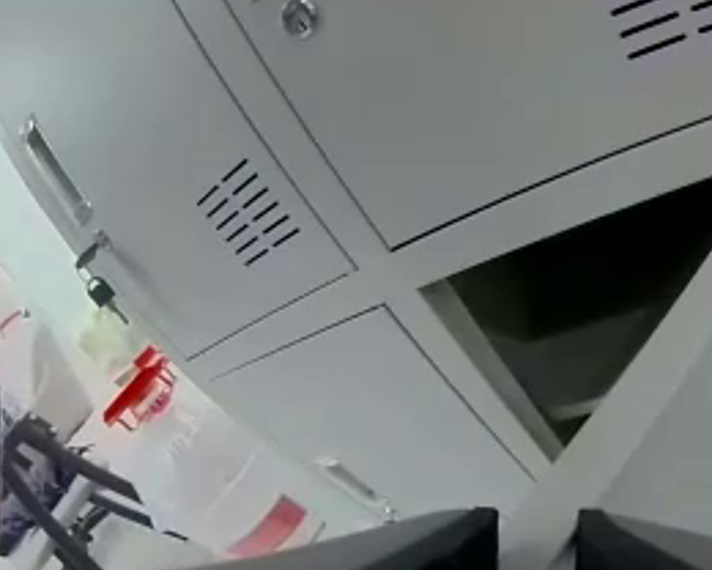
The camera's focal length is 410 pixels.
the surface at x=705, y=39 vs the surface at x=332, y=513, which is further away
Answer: surface at x=332, y=513
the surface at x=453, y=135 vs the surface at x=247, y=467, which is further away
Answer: surface at x=247, y=467
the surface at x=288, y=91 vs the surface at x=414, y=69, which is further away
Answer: surface at x=288, y=91
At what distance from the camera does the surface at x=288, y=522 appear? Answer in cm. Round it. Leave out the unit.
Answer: 66
